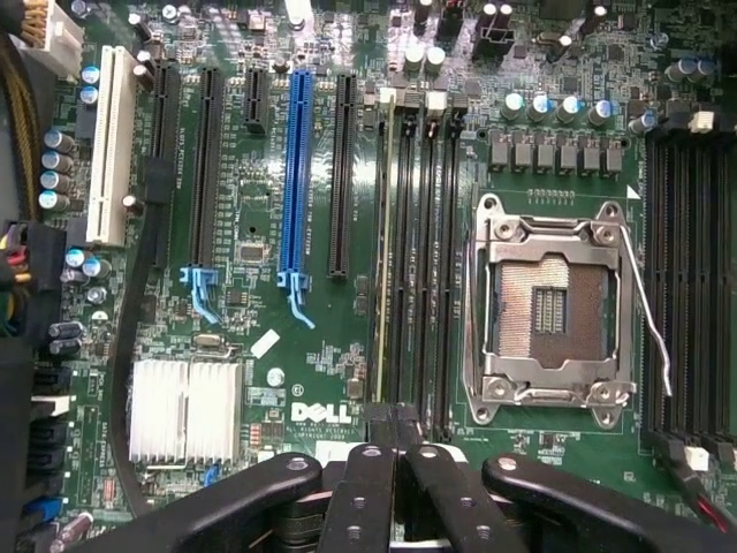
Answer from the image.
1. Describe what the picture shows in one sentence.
A black robotic gripper is held over a green Dell computer motherboard with expansion slots, memory slots, a metal-framed CPU socket and a white heatsink.
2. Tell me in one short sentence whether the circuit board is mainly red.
No, the circuit board is mainly green.
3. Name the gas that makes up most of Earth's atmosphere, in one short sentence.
Nitrogen makes up most of Earth's atmosphere.
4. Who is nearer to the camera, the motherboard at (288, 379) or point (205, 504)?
The motherboard at (288, 379) and point (205, 504) differ in depth, and the closer of them is point (205, 504).
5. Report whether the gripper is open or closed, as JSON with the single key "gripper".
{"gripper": "closed"}
